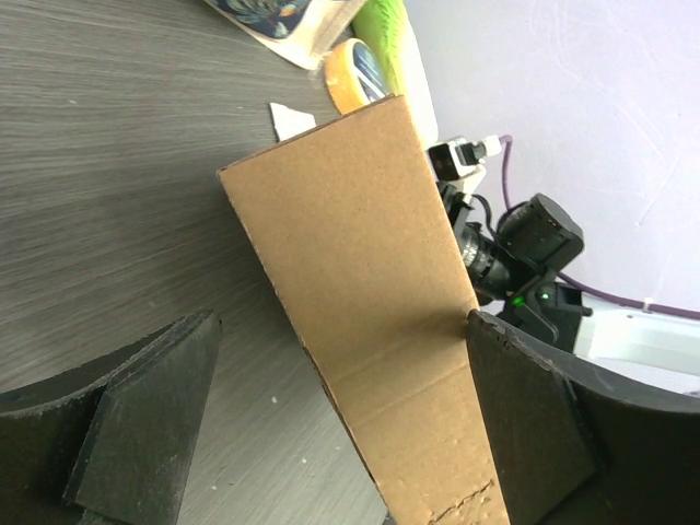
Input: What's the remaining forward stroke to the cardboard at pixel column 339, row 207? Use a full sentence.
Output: The forward distance from the fingertips along the gripper's axis to the cardboard at pixel column 339, row 207 is 23 millimeters.
